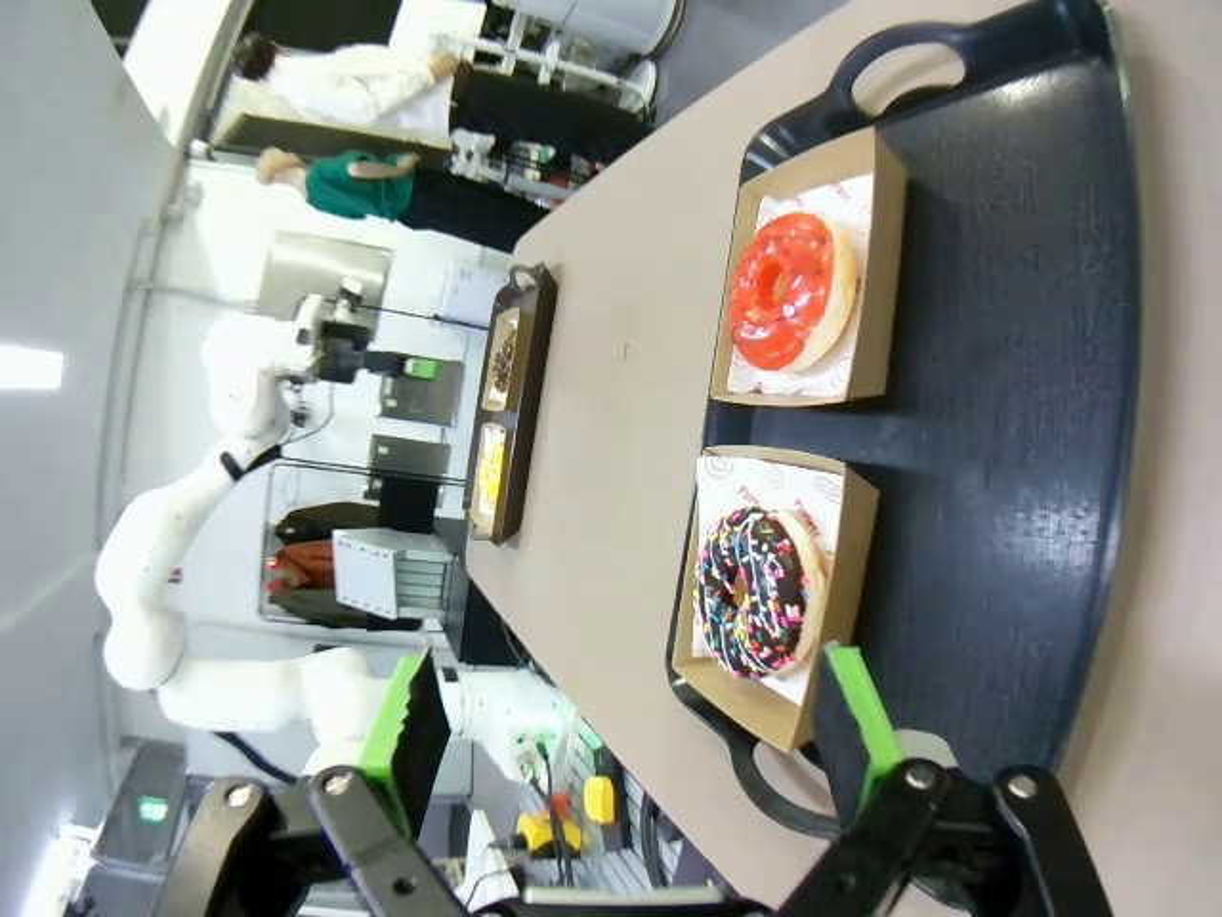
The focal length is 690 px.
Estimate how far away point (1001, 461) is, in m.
0.262
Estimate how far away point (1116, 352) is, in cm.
21.3
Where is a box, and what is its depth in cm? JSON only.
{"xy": [860, 163], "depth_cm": 32.6}
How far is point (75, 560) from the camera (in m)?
3.088
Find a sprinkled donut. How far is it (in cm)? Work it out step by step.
Location: (757, 568)
Opposite edges: (759, 509), (759, 677)
Span in pixels = 677 - 509 = 168 px
Physical span ~ 9.0 cm
Depth = focal length * physical span / span in pixels = 690 * 9.0 / 168 = 37.0 cm
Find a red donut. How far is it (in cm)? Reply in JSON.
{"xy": [795, 276], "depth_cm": 37.0}
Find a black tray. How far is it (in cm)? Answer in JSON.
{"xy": [995, 440], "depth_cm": 26.7}
